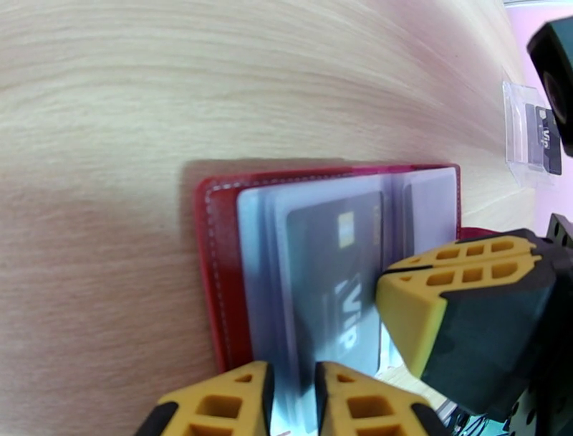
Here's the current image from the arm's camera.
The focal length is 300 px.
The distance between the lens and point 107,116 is 0.061 metres.
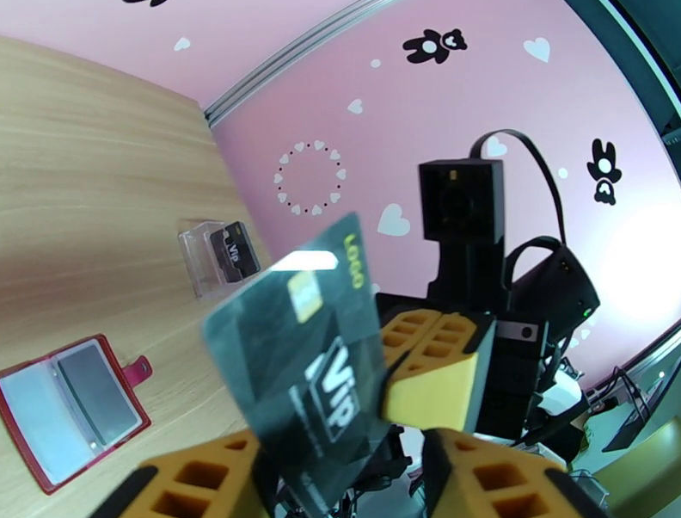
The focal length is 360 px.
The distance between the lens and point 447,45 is 0.668 metres.
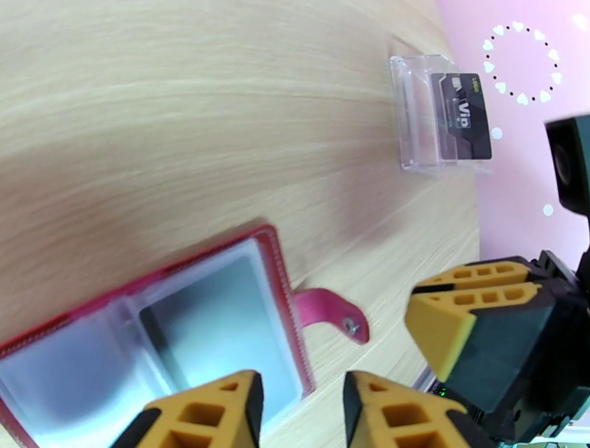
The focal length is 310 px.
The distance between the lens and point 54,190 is 0.080 metres.
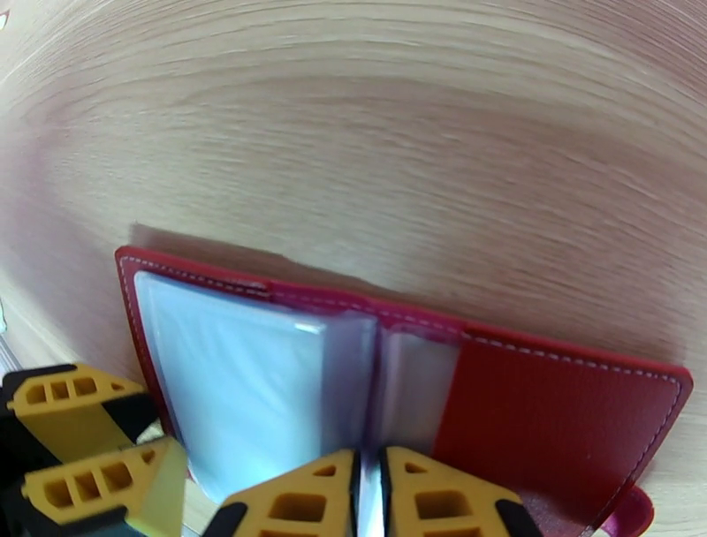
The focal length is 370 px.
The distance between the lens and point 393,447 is 0.085 metres.
